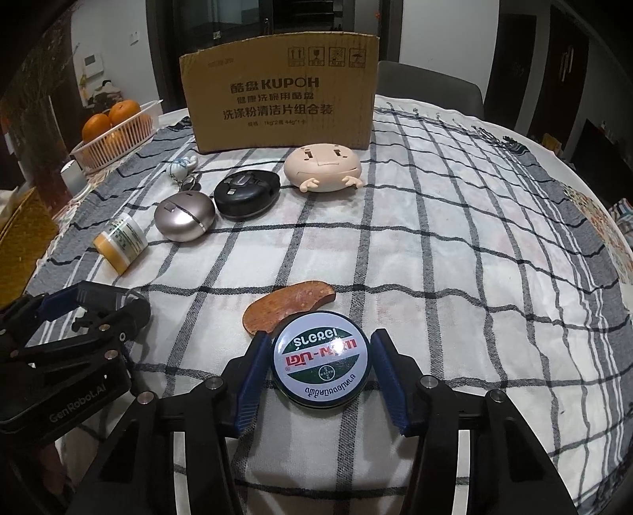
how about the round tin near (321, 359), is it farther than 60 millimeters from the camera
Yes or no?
Yes
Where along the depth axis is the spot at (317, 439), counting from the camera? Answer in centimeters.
About 10.0 centimeters
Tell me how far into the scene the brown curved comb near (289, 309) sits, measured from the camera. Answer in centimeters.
About 13.5 centimeters
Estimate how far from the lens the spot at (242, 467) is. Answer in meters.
About 0.089 meters
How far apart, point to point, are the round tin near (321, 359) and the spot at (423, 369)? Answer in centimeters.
About 6.1 centimeters
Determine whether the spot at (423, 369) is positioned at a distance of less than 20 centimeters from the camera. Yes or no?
Yes
